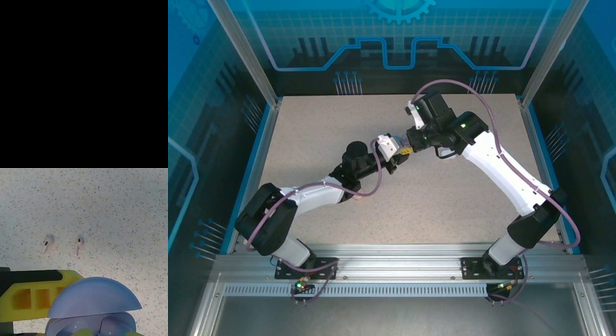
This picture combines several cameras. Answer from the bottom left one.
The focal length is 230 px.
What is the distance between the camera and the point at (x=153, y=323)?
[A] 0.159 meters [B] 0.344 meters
B
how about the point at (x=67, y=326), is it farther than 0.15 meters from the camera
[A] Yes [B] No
B
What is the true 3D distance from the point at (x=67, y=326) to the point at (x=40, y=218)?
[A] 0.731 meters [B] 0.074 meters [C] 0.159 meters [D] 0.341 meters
D
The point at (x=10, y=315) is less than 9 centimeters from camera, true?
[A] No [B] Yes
A
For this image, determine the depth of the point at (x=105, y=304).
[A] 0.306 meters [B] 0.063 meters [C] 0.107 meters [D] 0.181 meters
C
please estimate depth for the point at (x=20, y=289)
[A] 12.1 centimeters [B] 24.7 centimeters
A
